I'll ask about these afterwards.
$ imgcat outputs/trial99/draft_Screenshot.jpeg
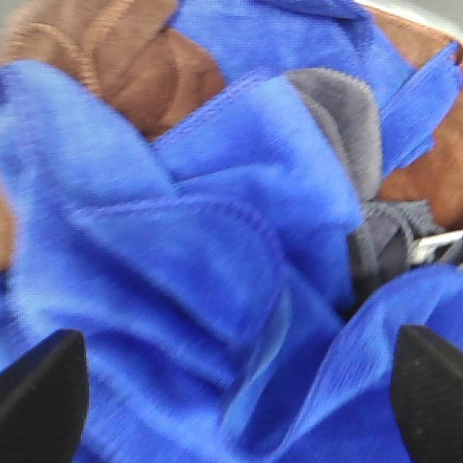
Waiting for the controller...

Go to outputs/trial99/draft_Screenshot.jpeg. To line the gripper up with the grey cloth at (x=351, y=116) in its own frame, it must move 36 mm up.
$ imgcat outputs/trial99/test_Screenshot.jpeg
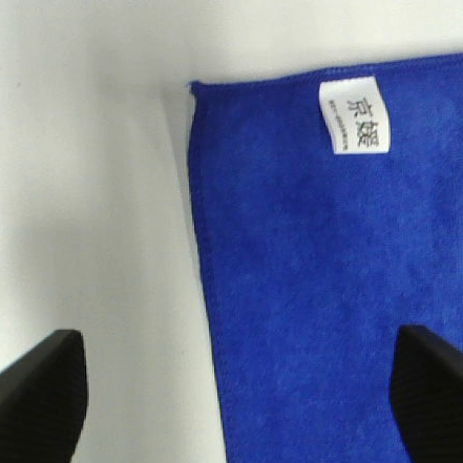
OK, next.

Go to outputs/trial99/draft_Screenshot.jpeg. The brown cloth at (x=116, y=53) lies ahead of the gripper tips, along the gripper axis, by 144 mm.
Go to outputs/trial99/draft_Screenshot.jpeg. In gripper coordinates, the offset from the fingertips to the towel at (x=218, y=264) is 6 mm left, 0 mm up and 56 mm forward.
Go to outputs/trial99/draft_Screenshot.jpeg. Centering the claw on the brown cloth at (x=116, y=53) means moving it 52 mm left and 63 mm up.
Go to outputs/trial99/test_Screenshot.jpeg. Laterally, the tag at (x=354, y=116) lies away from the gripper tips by 49 mm right.
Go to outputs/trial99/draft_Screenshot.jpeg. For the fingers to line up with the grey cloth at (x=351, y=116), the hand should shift 55 mm right.
